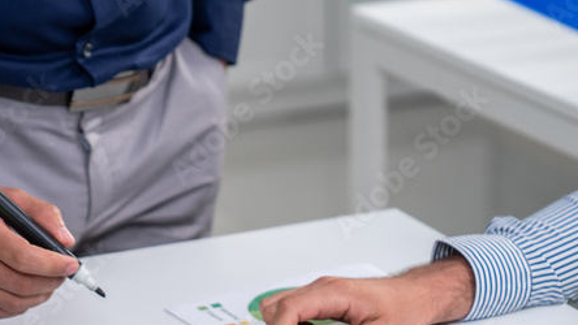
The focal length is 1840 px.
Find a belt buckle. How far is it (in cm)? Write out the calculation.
Pixel: (110, 91)
Endpoints: (67, 107), (150, 76)
Size in pixels = sqrt((150 - 67)^2 + (107 - 76)^2) = 89 px
Actual size: about 9.1 cm
Depth = focal length * actual size / size in pixels = 1840 * 9.1 / 89 = 188.1 cm
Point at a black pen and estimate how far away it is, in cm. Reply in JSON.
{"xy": [30, 229], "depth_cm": 151.6}
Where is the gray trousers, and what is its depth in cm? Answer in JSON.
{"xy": [56, 164], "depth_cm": 189.4}
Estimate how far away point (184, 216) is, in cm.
204.0
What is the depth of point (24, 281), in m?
1.524
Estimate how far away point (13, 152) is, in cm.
187.7
